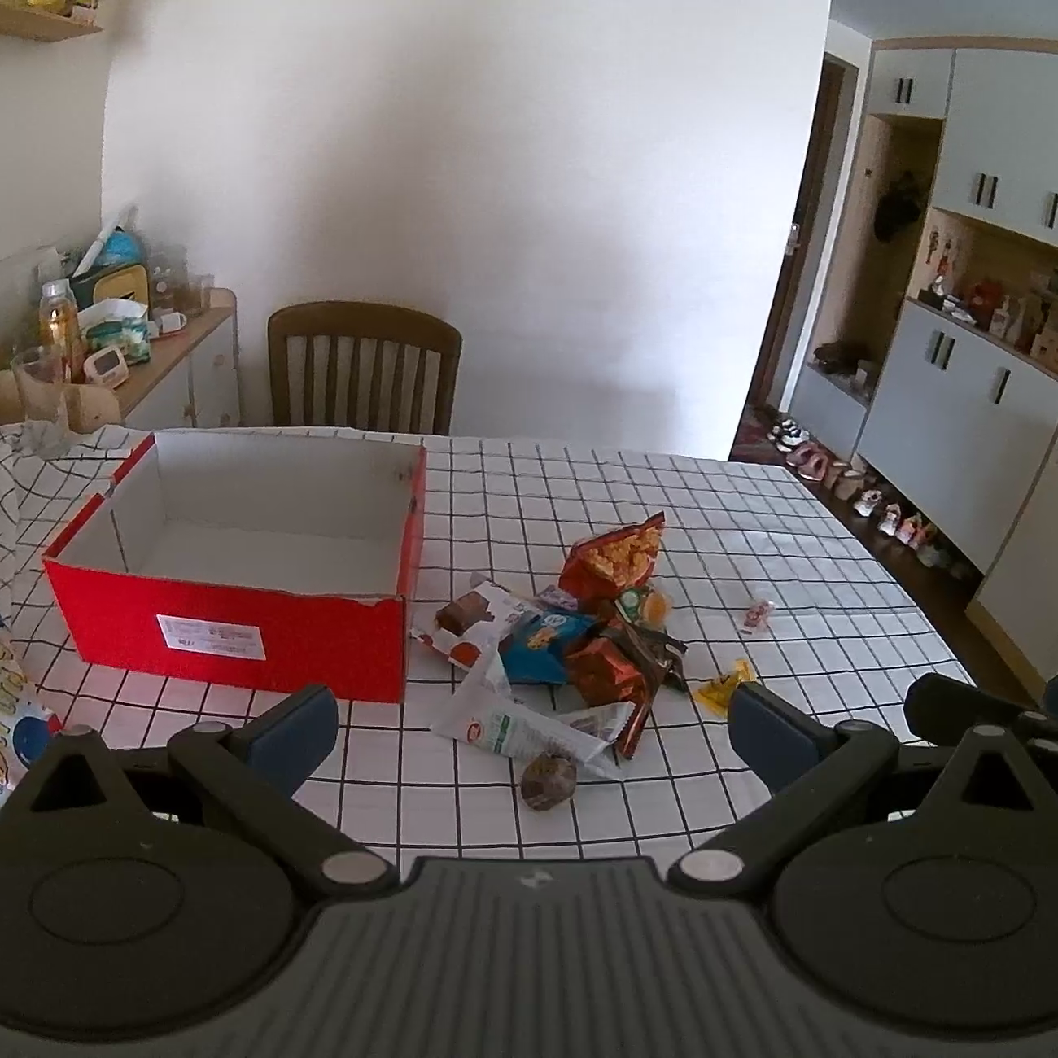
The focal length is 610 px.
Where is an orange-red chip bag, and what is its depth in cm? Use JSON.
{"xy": [616, 556], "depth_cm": 50.5}
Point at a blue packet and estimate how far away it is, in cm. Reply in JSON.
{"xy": [541, 644], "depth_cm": 45.1}
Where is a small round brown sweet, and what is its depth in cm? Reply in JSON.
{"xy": [551, 780], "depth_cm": 36.0}
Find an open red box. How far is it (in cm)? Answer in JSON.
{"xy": [240, 627], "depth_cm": 36.9}
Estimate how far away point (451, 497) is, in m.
0.67
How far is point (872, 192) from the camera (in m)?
2.41
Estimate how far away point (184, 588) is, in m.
0.34
